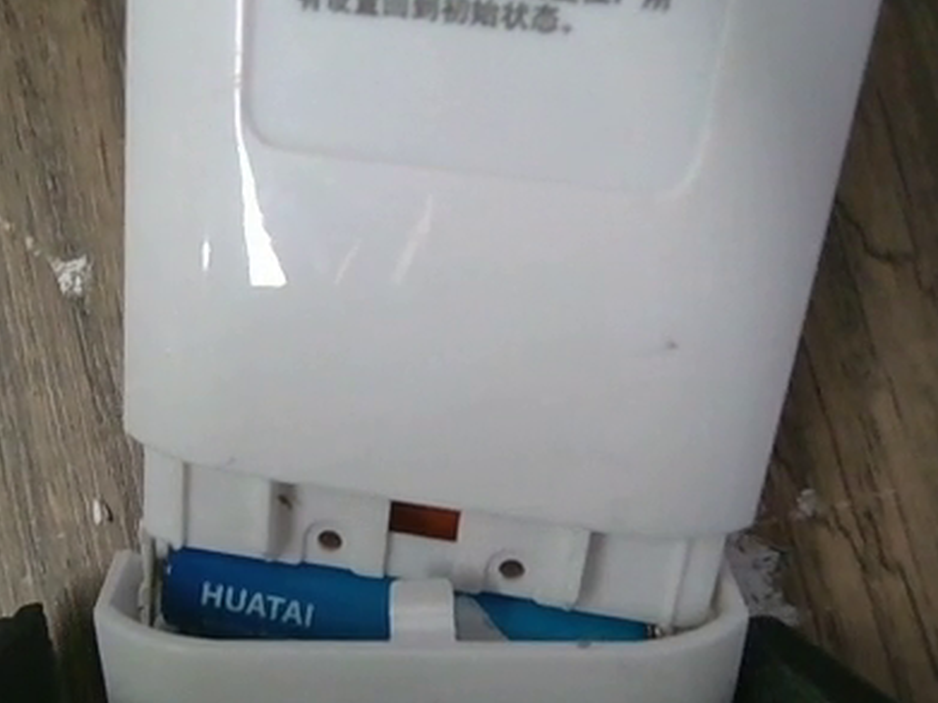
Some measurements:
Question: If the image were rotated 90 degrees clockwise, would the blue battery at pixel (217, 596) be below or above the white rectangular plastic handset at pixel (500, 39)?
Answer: above

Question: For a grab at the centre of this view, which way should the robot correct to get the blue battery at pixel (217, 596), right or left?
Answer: left

